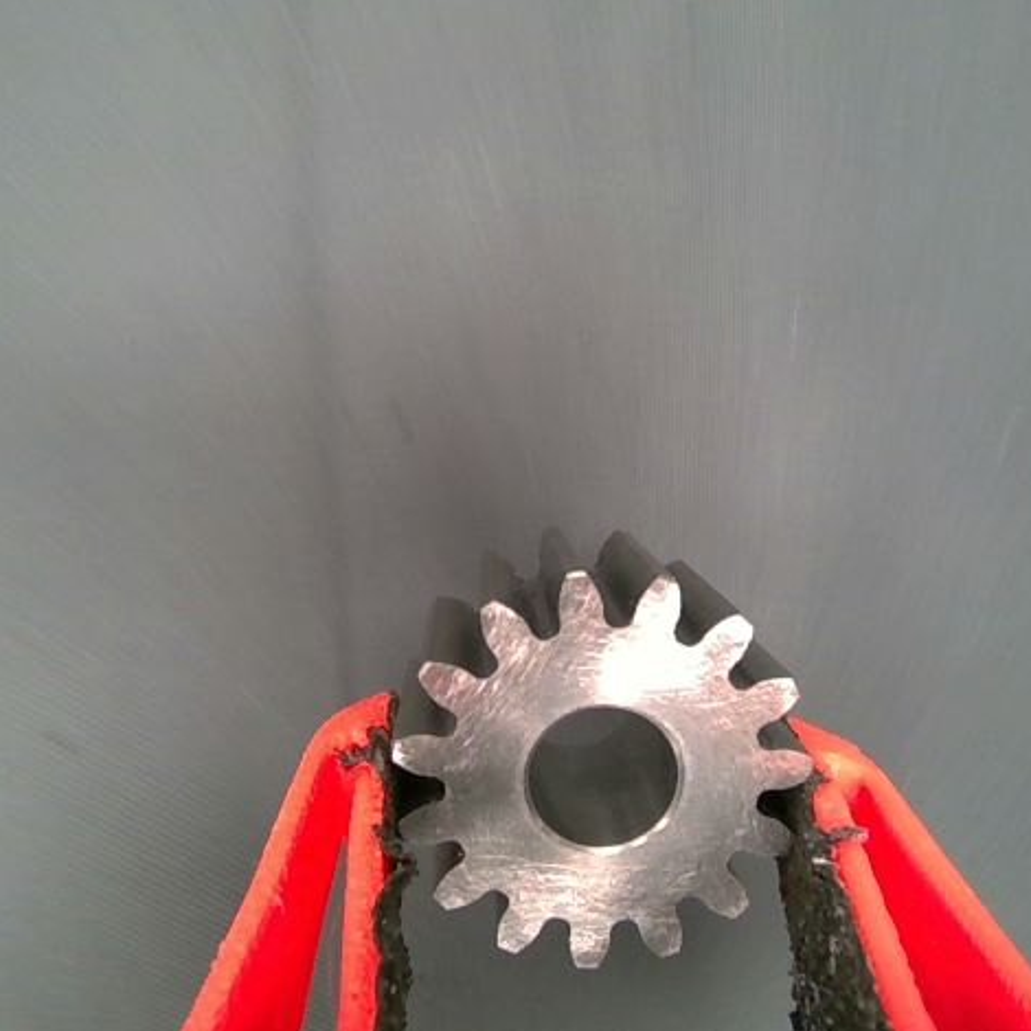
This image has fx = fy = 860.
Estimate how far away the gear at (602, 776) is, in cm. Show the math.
True span ≈ 3.5 cm
Edges: (571, 574), (625, 921)
Span in the image = √((625 - 571)² + (921 - 574)²) = 351 px
Depth = focal length × true span / span in the image = 860 × 3.5 / 351 = 8.6 cm
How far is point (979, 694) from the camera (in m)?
0.155
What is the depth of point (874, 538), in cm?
14.8
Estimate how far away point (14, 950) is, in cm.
14.0
